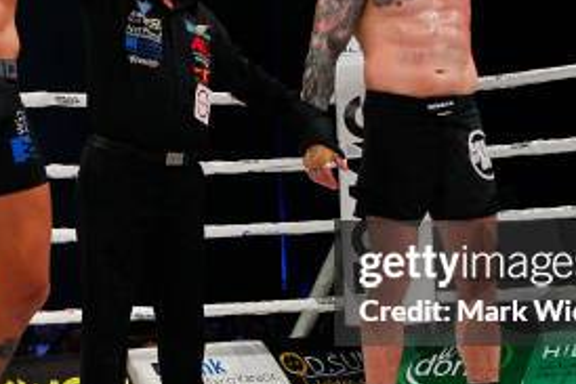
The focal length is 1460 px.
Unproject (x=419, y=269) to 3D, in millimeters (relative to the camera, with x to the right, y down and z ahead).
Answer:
(464, 275, 5209)

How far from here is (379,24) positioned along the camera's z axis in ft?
12.9

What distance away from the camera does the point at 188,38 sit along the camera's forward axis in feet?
11.8

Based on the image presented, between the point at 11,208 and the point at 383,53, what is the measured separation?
51.5 inches

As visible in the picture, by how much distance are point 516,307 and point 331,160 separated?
2.15 m

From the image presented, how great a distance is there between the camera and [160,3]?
357 cm

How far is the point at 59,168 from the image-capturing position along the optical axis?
518 centimetres

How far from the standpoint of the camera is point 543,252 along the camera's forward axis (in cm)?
580

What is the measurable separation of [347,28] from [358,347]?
2.19m

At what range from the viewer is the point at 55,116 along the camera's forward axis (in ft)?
46.3

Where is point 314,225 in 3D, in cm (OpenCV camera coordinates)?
(10, 13, 568)

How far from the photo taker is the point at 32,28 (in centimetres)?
1381

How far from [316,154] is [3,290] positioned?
952 millimetres

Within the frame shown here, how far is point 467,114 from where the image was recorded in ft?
12.9

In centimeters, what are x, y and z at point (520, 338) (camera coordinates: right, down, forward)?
(86, 54, 547)

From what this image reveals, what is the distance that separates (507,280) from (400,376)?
568 mm

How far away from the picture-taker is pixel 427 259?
181 inches

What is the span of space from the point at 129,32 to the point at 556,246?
2.83 metres

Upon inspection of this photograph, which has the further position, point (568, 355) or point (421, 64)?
point (568, 355)
